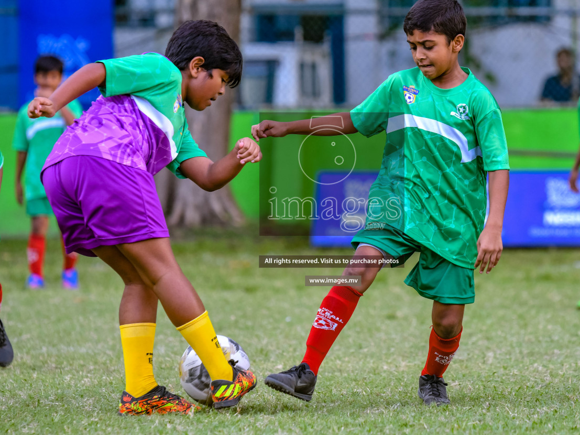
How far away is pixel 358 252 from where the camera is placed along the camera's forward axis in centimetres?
646

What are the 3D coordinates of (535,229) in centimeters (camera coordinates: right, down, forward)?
(286, 14, 1892)

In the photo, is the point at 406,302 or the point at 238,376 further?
the point at 406,302

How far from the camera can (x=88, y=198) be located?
19.5 ft

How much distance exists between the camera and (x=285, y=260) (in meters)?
9.66

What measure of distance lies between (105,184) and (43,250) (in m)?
8.54

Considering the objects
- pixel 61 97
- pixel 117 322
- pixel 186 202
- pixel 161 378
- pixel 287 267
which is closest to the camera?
pixel 61 97

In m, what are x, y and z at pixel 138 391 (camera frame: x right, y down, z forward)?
(-0.58, 0.67, 6.27)

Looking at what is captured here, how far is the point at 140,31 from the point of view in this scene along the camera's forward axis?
2582 centimetres

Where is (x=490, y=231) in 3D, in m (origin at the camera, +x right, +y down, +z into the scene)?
(0.76, 0.05, 6.13)

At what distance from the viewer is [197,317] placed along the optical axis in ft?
20.1

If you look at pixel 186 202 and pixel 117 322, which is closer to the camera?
pixel 117 322

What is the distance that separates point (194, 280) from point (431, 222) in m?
8.77

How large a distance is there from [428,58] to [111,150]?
136cm

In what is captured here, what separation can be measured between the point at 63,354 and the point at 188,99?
9.86 feet

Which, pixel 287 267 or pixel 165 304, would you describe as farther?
pixel 287 267

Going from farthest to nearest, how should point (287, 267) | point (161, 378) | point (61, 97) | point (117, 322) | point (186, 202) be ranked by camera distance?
1. point (186, 202)
2. point (287, 267)
3. point (117, 322)
4. point (161, 378)
5. point (61, 97)

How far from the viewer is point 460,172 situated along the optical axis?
21.7ft

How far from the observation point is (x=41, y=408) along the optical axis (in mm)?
6497

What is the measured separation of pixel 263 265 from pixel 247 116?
6074 millimetres

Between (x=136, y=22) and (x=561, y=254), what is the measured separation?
34.6 ft

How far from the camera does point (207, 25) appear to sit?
6.60m

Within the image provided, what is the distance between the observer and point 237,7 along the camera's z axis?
808 inches
